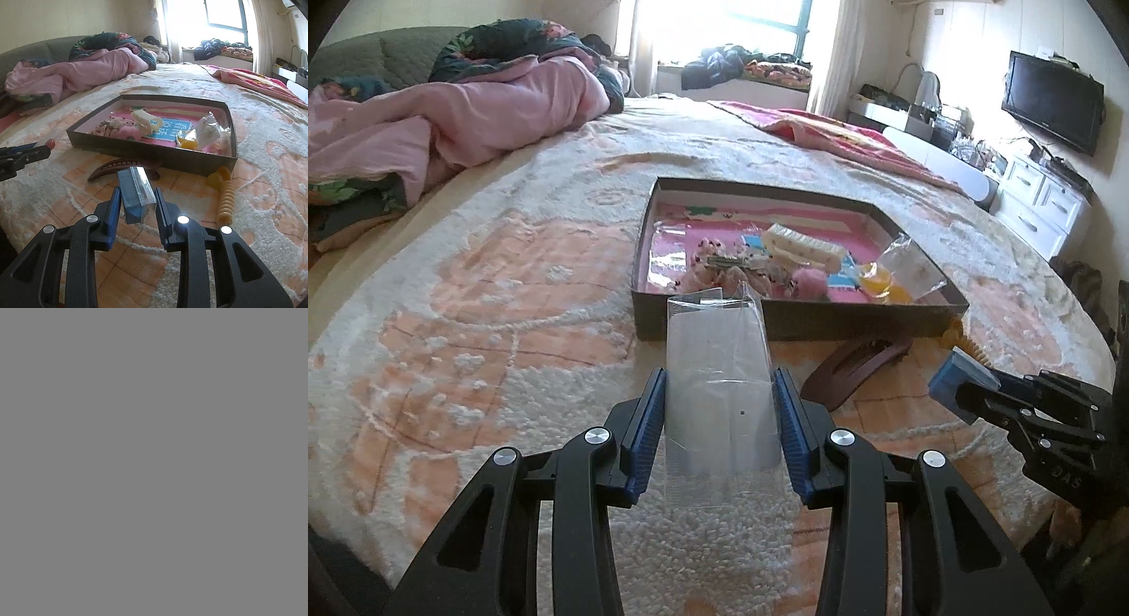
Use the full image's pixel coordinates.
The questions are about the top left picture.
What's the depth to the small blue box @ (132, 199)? 102 mm.
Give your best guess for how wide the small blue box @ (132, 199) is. 24 mm.
